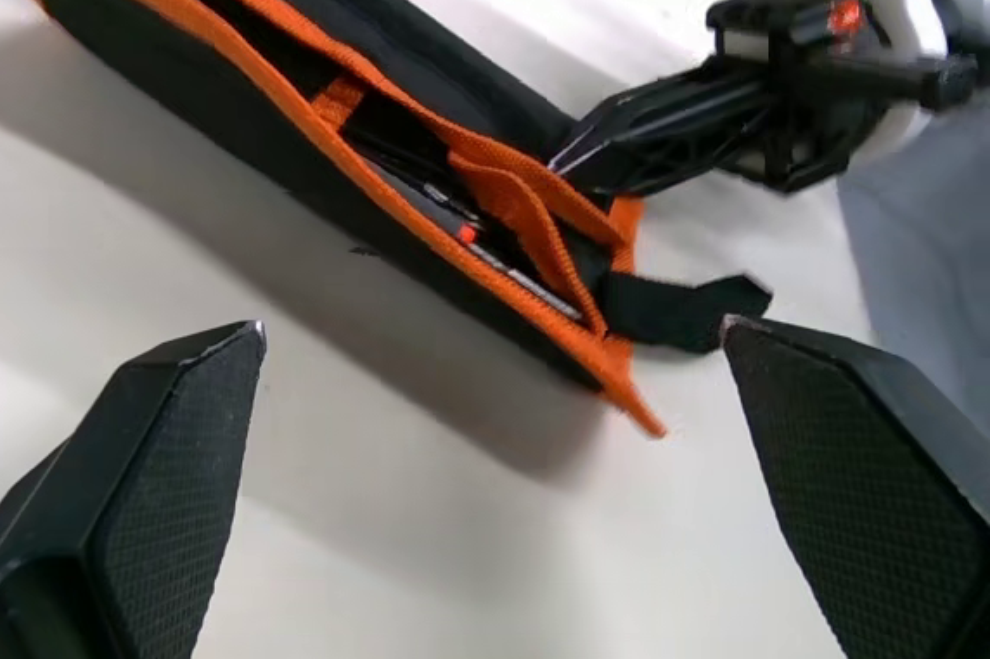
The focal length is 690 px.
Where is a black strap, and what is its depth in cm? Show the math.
Location: (646, 310)
Edges: (683, 349), (685, 285)
Apparent span = sqrt((685 - 683)**2 + (349 - 285)**2) = 64 px
Actual span ~ 1.8 cm
Distance from the camera = focal length * actual span / apparent span = 690 * 1.8 / 64 = 19.4 cm
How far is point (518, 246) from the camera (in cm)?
18.0
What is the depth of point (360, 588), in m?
0.115
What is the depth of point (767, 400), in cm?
8.8
